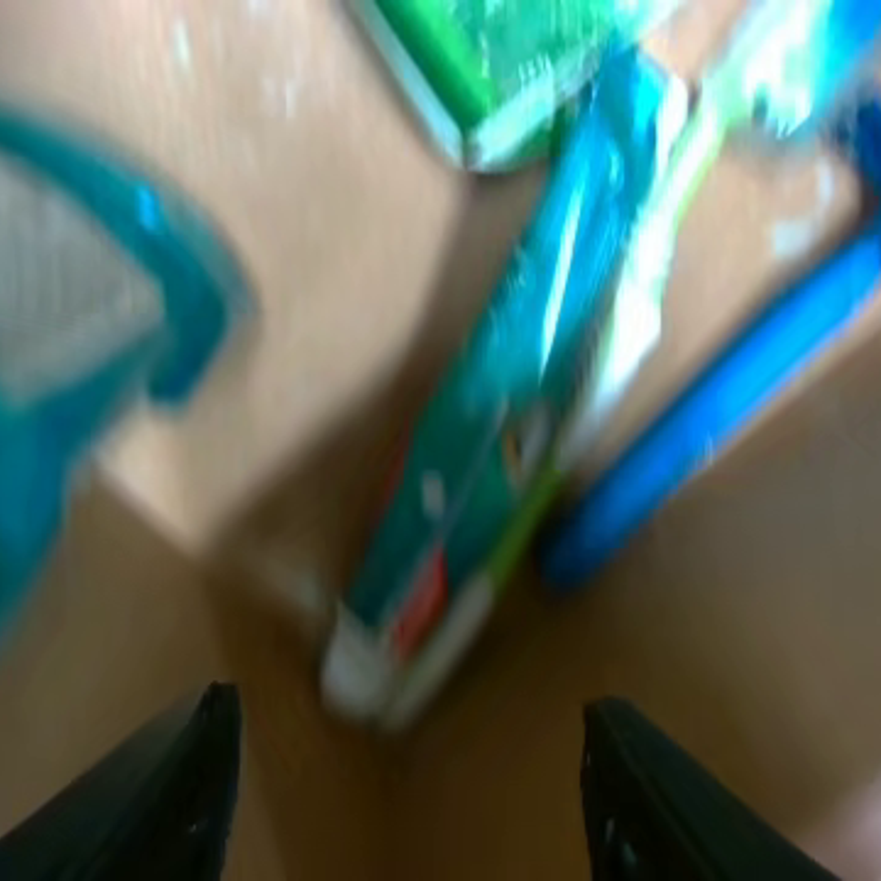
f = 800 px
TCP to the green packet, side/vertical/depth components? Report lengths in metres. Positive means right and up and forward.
[+0.014, +0.071, +0.068]
